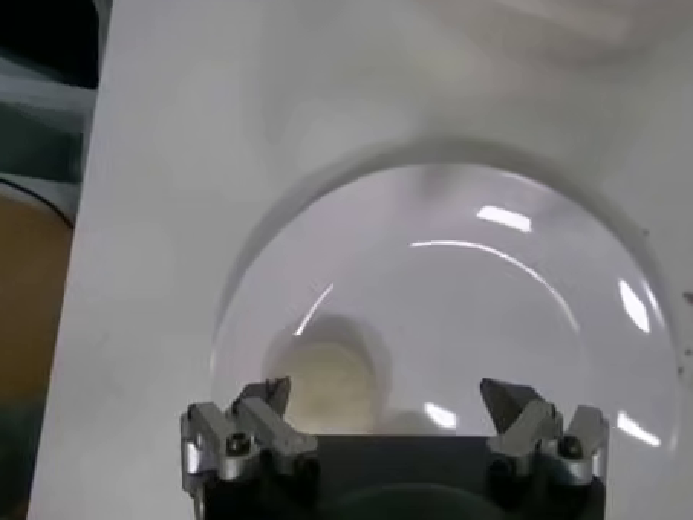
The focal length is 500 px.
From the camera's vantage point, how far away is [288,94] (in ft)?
1.189

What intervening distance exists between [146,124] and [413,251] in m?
0.213

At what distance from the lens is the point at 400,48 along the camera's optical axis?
1.180 ft

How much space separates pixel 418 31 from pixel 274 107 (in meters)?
0.117

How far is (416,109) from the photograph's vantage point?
1.176ft

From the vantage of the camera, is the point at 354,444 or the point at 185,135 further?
the point at 185,135

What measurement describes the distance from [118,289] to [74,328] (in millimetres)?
43

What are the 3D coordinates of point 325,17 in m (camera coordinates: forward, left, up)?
(0.362, 0.015, 0.174)

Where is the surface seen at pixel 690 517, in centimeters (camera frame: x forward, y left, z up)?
(34.9, -25.1, -18.8)

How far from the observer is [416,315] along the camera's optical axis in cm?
35.1

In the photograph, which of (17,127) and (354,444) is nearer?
(354,444)

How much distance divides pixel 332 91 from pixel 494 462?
11.26 inches

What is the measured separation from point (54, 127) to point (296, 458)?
0.948 meters

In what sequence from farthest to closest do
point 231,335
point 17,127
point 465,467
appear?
point 17,127, point 231,335, point 465,467

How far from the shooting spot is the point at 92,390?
1.196ft

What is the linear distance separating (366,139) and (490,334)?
0.536 feet

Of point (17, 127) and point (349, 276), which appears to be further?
point (17, 127)

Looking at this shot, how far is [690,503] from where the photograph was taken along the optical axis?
34.9 centimetres

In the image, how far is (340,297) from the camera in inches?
13.78

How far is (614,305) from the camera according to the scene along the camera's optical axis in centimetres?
33.4

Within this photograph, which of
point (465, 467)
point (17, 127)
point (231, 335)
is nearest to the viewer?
point (465, 467)

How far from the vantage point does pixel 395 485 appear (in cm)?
14.1

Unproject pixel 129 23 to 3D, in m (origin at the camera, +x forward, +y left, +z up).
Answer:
(0.368, 0.157, 0.170)
